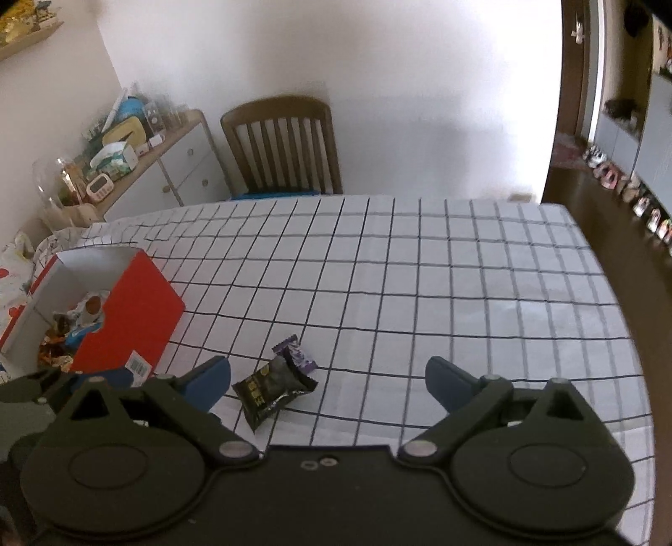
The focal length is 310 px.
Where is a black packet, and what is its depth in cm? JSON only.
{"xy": [273, 388], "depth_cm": 25.8}
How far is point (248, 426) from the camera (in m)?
0.26
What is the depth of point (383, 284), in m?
0.34
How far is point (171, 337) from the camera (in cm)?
35.0
